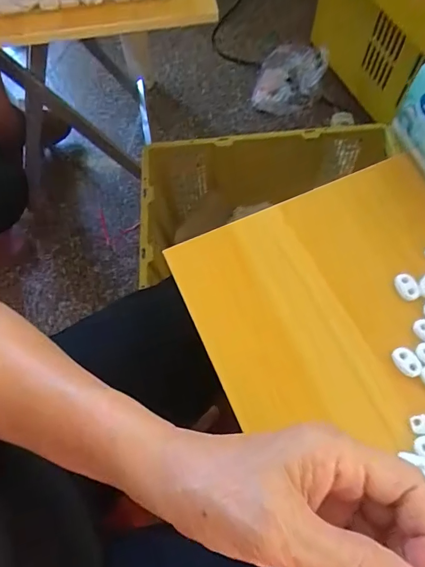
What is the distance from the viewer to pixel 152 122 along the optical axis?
1122 millimetres

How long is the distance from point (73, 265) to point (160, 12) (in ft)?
1.938

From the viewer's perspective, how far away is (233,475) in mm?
180

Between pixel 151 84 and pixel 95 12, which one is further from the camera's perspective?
pixel 151 84

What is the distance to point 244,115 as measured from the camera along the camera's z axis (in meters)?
1.062

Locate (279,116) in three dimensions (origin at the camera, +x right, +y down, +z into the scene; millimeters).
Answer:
(174, -436, 1040)

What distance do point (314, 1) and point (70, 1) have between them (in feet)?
3.057

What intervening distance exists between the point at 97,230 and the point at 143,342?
55.1cm

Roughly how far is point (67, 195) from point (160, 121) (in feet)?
1.112

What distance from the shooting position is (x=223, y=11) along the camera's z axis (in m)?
1.271

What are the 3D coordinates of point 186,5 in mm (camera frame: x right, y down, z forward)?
(-32, -341, 488)

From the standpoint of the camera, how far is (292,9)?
1.178 metres

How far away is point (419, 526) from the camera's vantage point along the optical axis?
170 millimetres

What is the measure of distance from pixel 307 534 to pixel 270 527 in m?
0.015

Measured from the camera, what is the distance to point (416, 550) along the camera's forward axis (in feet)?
0.551

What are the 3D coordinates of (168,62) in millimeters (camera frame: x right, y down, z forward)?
(-124, -629, 1132)

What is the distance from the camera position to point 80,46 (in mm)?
993

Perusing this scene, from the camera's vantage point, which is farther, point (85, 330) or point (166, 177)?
point (166, 177)

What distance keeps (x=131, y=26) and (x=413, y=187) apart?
36.2 cm

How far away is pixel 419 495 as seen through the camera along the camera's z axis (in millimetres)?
173

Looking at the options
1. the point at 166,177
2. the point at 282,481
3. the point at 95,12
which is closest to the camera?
the point at 282,481

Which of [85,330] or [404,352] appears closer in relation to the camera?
[404,352]

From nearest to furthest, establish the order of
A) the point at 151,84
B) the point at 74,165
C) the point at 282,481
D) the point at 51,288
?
the point at 282,481 < the point at 51,288 < the point at 74,165 < the point at 151,84
